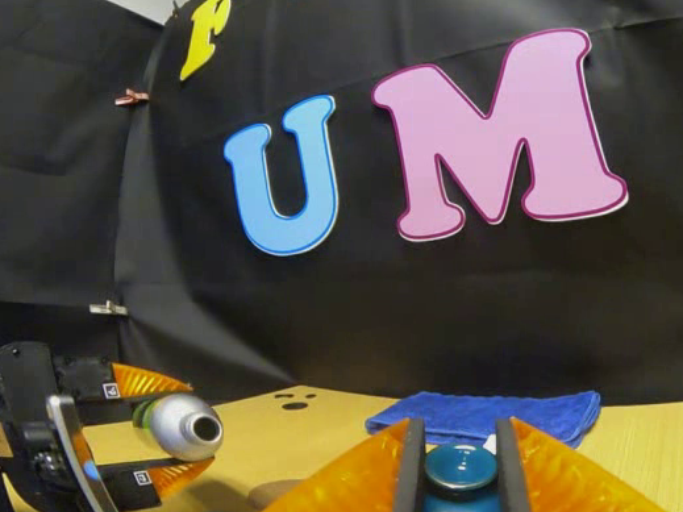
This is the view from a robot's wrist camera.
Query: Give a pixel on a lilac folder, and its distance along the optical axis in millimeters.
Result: The camera can't see the lilac folder from here.
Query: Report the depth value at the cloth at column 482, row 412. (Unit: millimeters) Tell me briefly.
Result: Around 586 mm.
